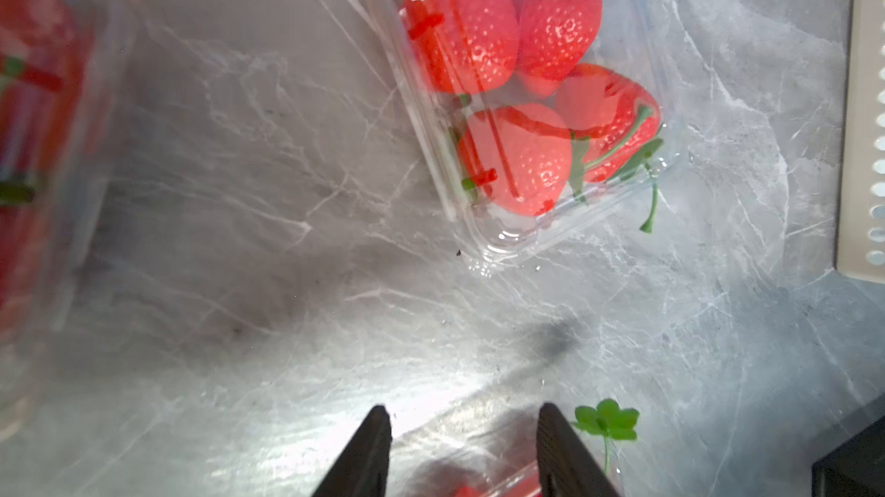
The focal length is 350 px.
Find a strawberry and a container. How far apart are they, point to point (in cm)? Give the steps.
Strawberry: pixel (461, 22), depth ≈ 10.2 cm
Container: pixel (509, 12), depth ≈ 10.9 cm
Difference in the image plane ≈ 1.6 cm
Depth difference = 10.9 − 10.2 = 0.7 cm
Straight-line distance = √(difference in the image plane² + depth difference²) = √(1.6² + 0.7²) = 1.7 cm
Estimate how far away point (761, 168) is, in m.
0.223
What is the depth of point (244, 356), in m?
0.119
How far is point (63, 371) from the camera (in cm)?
10.1
